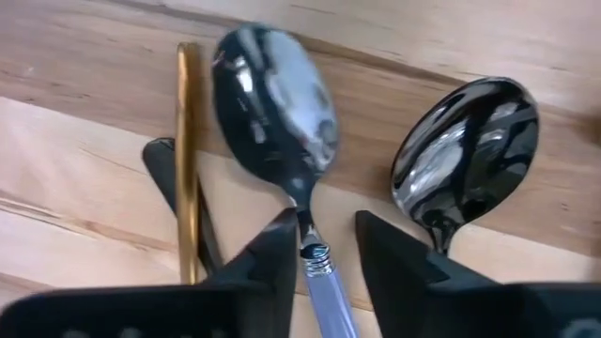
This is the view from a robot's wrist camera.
Question: What should the robot do to move the glossy black metal spoon at (468, 148) to where the silver spoon at (274, 107) is? Give the distances along the camera's left/right, up/down and forward/back. (Unit: m) Count right and down and forward as positive. Return JSON.
Answer: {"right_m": -0.051, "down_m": -0.011, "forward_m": 0.001}

Question: Would you say the glossy black metal spoon at (468, 148) is narrower than 0.09 metres? Return JSON.
Answer: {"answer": true}

